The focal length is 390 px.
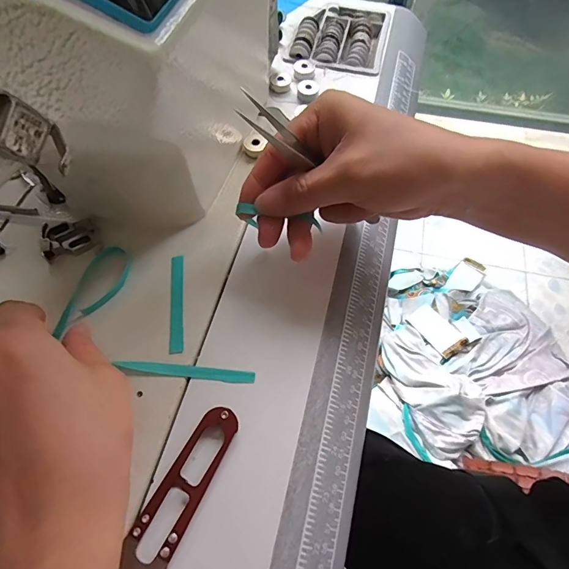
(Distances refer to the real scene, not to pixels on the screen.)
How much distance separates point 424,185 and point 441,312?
84.1 cm

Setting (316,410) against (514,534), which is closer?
(316,410)

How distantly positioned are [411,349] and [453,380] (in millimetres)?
115

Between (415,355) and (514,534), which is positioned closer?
(514,534)

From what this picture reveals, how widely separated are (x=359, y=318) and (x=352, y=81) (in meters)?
0.25

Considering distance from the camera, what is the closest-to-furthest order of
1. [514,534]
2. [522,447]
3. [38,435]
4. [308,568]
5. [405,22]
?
[38,435], [308,568], [514,534], [405,22], [522,447]

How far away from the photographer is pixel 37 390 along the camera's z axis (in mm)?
161

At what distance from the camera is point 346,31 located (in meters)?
0.41

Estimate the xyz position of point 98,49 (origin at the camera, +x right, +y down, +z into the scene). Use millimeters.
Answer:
(-65, -83, 137)

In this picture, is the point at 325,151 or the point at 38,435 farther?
the point at 325,151

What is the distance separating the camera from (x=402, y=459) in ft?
1.31

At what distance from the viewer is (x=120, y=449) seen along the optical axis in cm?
17.3

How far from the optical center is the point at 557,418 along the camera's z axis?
2.902ft

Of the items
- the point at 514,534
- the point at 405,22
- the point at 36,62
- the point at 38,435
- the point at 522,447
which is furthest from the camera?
the point at 522,447

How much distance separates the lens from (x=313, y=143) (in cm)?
23.2

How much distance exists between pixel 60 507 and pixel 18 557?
0.02 metres

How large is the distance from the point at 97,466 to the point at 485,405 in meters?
0.89

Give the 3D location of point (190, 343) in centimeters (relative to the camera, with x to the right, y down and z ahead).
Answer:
(-6.2, 3.9, 25.5)

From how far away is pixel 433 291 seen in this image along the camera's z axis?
1.04 metres

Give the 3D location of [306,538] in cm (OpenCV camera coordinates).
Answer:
(1.2, 13.7, 20.9)

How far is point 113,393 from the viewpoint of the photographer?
185 millimetres

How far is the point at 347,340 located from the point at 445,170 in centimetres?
12.0

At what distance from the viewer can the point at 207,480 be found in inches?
8.40
